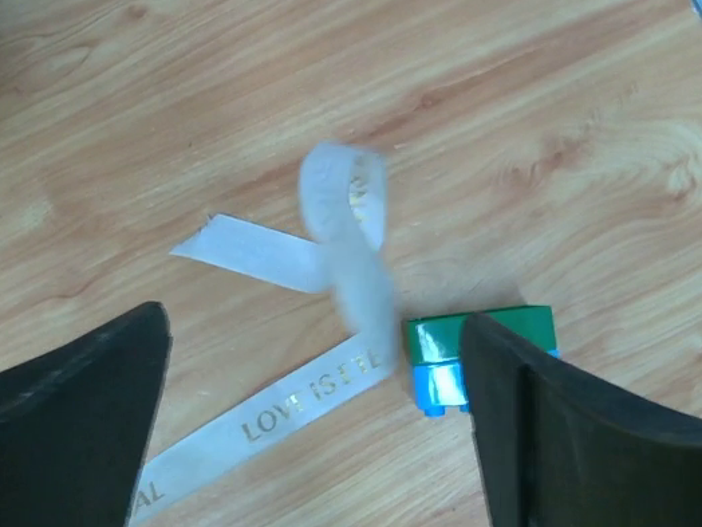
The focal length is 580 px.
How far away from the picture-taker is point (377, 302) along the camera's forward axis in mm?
285

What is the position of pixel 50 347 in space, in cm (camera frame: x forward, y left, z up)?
(28.2, 15.0, -4.2)

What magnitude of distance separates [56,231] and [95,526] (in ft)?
0.71

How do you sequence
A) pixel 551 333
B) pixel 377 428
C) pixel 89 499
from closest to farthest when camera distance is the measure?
pixel 89 499, pixel 551 333, pixel 377 428

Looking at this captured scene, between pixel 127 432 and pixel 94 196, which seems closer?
pixel 127 432

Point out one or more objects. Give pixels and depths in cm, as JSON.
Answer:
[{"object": "green-and-blue brick", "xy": [437, 341], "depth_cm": 25.2}]

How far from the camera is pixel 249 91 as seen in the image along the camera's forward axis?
0.29 metres

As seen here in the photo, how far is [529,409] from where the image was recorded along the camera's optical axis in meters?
0.09

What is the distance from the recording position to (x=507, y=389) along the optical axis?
0.11 m

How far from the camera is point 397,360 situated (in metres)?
0.28

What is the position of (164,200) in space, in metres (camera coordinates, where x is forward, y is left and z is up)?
(0.287, 0.095, 0.032)

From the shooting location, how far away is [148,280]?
0.934 ft

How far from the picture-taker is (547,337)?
25.3 centimetres

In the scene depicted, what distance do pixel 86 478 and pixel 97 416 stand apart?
0.01 meters

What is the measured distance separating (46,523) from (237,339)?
19.5 cm

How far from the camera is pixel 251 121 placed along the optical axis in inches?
11.44

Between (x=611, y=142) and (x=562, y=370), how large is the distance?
0.747ft
